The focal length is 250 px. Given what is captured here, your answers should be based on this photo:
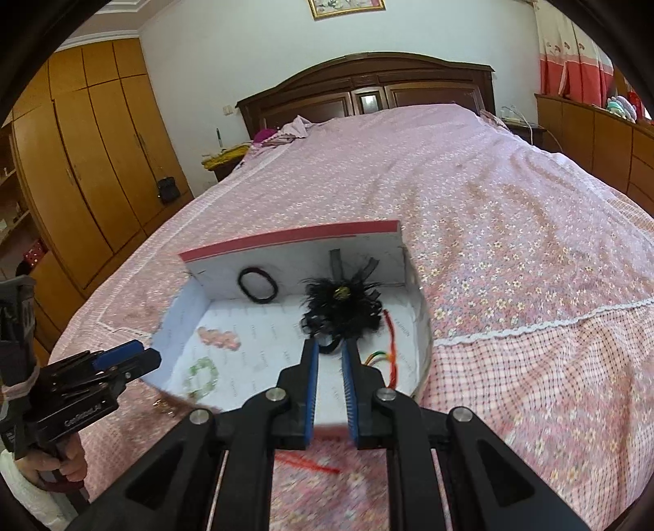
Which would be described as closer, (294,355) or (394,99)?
(294,355)

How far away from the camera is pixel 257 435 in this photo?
0.058 m

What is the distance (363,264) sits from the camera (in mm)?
242

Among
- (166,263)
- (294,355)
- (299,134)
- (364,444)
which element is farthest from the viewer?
(299,134)

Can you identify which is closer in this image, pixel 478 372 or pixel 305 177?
pixel 478 372

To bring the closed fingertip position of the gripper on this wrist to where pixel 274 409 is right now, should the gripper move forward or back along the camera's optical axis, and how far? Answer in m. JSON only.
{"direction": "back", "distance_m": 0.060}

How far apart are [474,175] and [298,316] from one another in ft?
1.548

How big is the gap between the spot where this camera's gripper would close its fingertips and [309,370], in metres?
0.036

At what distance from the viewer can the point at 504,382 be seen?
0.154 metres

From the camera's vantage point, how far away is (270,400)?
73mm

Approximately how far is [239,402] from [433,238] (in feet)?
0.982

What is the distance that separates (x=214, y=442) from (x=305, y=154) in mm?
1160

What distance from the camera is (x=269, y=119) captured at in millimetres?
1649

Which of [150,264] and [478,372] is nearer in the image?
[478,372]

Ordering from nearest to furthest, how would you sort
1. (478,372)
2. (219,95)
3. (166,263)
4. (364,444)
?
(364,444) < (478,372) < (166,263) < (219,95)

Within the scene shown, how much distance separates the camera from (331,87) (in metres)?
1.471

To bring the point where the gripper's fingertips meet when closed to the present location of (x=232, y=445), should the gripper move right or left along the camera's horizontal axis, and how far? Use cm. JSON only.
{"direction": "left", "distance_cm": 2.6}

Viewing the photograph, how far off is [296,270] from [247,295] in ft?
0.267

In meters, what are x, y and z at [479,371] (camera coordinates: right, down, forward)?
(0.123, 0.072, 0.167)

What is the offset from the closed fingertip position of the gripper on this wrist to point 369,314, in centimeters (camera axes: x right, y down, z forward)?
(3.4, -1.0, 8.3)

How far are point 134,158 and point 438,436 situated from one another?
2.486 meters

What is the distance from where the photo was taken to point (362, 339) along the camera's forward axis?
0.224 metres

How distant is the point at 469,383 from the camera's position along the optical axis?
0.532 feet

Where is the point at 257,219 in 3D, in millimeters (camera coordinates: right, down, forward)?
(-149, -136, 507)

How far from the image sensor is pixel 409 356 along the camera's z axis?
19.8 centimetres

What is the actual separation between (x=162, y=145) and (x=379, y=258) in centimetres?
261.0

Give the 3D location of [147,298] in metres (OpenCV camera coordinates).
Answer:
(-0.350, 0.030, 0.394)
